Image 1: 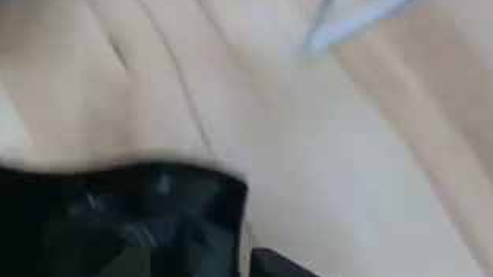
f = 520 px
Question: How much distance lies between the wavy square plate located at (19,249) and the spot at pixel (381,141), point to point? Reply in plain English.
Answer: About 12.9 centimetres apart.

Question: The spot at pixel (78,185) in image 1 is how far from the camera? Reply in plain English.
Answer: The depth is 15.9 centimetres.

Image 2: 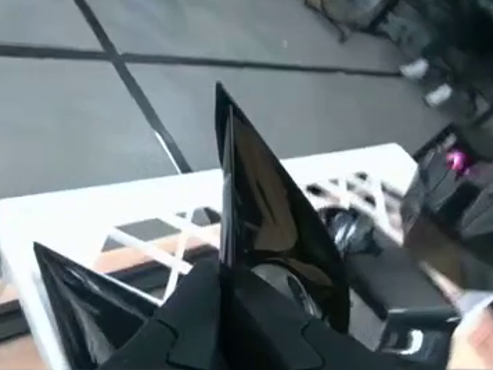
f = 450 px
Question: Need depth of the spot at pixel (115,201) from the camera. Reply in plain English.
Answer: Estimated at 21.5 centimetres.

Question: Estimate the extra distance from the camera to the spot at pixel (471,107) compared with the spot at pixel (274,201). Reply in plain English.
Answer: Estimated 413.0 centimetres.

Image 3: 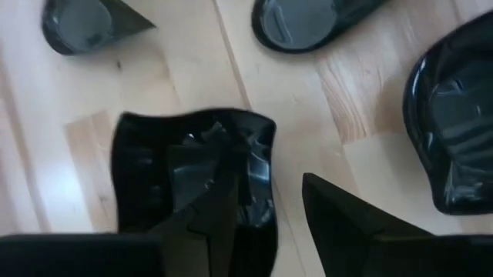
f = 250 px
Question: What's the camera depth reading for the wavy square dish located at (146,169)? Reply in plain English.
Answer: Around 14.7 centimetres.

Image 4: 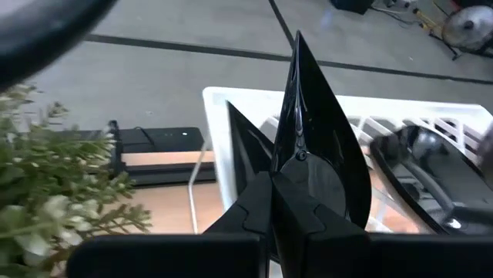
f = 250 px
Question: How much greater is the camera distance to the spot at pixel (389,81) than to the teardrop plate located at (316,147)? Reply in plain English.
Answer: The spot at pixel (389,81) is farther by 232.1 centimetres.

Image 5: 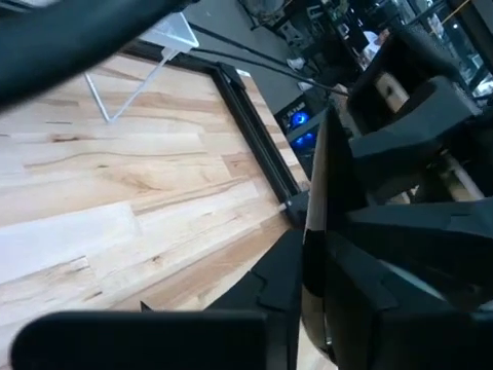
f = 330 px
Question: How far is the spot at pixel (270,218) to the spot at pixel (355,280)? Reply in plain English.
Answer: I'd say 54.2 centimetres.

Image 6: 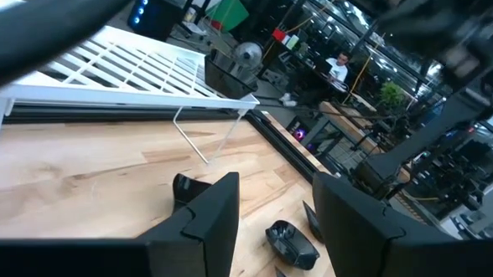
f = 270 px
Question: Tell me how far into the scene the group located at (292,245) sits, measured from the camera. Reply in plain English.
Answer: Estimated at 43.3 centimetres.

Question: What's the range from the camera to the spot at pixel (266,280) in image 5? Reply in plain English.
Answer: About 7.0 centimetres.

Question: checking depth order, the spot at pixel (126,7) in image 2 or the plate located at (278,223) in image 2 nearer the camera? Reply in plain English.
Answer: The plate located at (278,223) in image 2, I think.

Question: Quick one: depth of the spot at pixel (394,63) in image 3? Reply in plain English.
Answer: I'd say 13.5 centimetres.

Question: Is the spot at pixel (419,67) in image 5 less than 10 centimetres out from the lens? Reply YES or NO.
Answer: NO

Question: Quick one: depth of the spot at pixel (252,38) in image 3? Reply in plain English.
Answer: Roughly 15.0 centimetres.

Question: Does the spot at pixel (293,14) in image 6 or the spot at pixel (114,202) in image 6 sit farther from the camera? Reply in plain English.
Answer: The spot at pixel (293,14) in image 6 is farther.

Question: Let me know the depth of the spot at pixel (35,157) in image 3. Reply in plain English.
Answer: I'd say 19.2 centimetres.

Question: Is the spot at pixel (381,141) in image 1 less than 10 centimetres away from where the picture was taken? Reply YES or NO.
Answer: NO

